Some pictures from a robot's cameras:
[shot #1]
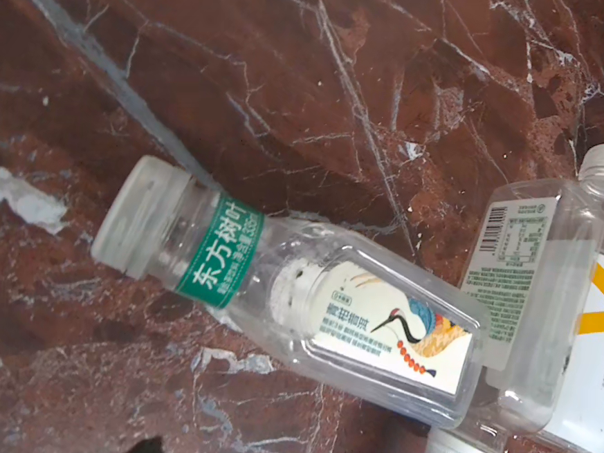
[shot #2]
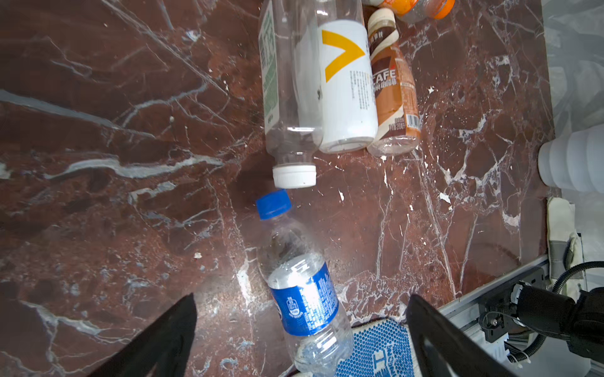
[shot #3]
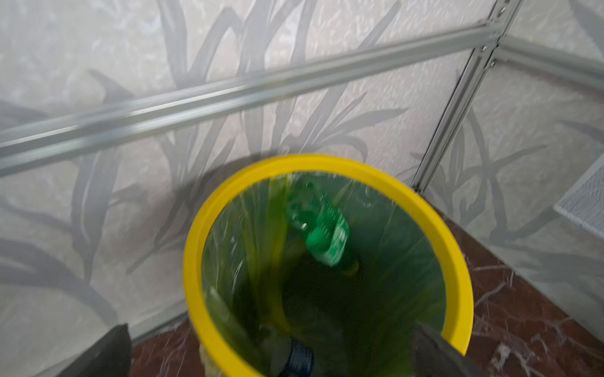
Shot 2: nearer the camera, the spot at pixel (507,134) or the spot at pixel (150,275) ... the spot at pixel (150,275)
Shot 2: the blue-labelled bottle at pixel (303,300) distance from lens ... 6.8 inches
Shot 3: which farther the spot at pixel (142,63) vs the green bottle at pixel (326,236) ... the green bottle at pixel (326,236)
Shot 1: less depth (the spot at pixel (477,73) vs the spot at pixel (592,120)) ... the spot at pixel (477,73)
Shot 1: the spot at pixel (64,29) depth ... 8.0 inches
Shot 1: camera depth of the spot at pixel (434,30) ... 10.8 inches
